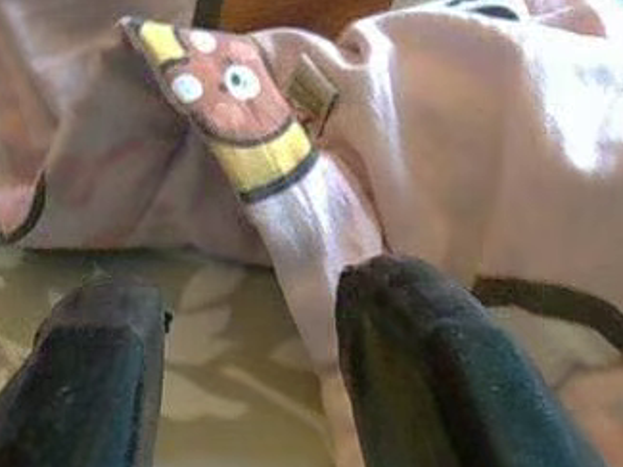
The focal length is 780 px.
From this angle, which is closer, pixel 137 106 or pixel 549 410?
pixel 549 410

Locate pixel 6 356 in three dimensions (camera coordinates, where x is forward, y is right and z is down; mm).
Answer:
(263, -110, 44)

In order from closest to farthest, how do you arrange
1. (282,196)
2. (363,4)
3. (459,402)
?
(459,402) → (282,196) → (363,4)

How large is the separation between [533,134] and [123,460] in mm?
196

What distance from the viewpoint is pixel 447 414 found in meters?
0.066

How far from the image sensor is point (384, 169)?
0.245 metres

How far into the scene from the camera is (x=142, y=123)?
25.2 cm

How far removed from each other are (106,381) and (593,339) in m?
0.195

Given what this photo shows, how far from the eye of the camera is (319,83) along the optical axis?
9.89 inches

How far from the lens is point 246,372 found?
269 millimetres

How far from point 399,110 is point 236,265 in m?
0.088

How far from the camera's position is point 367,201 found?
0.246 m

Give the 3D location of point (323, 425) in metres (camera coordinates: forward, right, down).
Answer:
(0.257, 0.003, 0.065)

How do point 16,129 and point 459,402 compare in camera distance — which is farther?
point 16,129

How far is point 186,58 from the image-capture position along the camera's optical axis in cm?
23.9

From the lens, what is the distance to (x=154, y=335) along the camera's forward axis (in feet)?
0.284

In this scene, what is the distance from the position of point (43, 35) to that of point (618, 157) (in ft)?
0.621

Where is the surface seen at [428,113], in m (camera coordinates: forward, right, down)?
(0.244, 0.035, -0.036)

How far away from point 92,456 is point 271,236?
175mm

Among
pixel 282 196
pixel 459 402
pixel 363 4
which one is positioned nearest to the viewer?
pixel 459 402

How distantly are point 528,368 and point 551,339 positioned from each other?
17.4cm

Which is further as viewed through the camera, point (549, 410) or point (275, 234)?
point (275, 234)

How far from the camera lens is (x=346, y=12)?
0.272 metres
